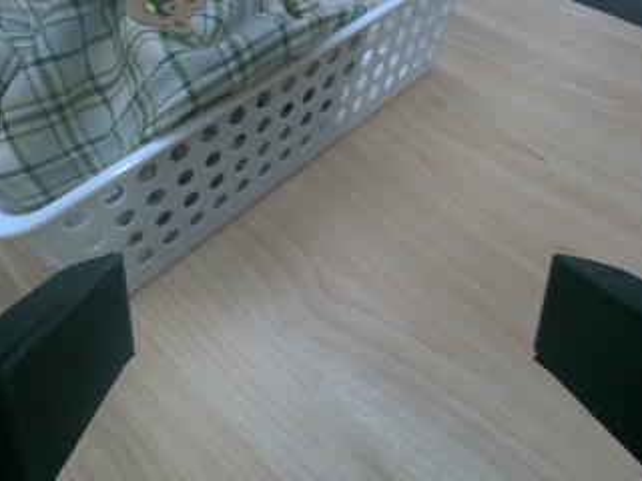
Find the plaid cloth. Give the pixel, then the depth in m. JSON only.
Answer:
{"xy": [71, 69], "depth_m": 0.157}

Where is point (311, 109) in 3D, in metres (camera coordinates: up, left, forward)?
(0.067, 0.005, 0.221)

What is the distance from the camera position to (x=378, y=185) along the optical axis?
0.253 meters

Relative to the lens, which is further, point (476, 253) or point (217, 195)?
point (476, 253)

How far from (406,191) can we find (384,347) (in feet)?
0.310

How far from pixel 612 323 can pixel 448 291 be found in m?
0.143

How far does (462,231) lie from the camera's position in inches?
9.39

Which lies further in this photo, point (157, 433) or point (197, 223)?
point (197, 223)

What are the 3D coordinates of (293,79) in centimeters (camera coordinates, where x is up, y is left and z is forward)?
(7.2, 1.2, 19.3)

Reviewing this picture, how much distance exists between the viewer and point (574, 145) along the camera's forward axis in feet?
0.919

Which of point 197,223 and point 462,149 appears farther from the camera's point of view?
point 462,149

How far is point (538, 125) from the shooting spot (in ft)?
0.947

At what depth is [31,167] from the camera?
0.522 feet

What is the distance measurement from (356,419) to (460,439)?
1.69 inches

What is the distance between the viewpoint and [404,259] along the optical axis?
227 millimetres

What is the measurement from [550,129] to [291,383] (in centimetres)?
23.0

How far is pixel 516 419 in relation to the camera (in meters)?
0.187

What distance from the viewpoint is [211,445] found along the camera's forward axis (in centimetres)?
17.3
